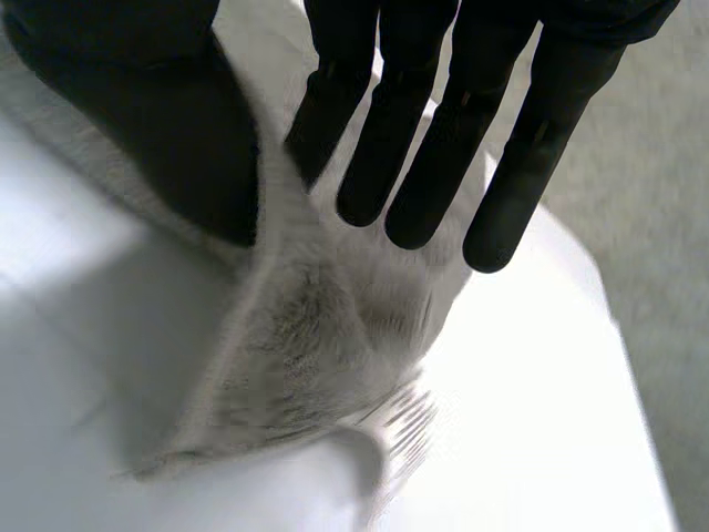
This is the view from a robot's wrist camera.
Find the depth of point x=691, y=317. In mm, please. 575
Would you say point x=583, y=216 is behind point x=346, y=511, depth-wise, from the camera's view? Yes
Which object, point x=178, y=256 or point x=171, y=346, has more distance to the camera? point x=178, y=256
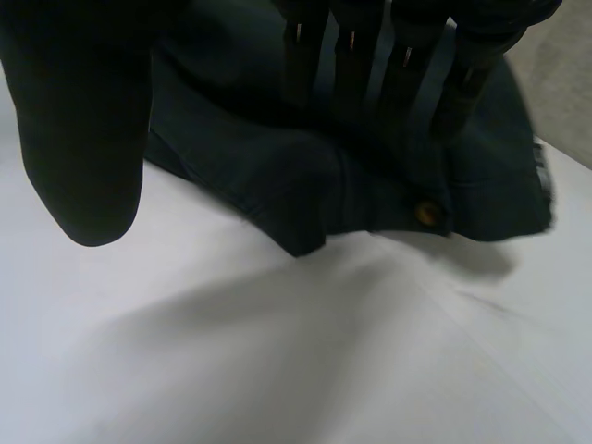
Find the depth of point x=26, y=415. In mm, please. 126
Would you say point x=51, y=321 is behind point x=191, y=239, depth-wise, from the camera's view? No
Which object, point x=294, y=270 or point x=245, y=399, has more distance to the camera? point x=294, y=270
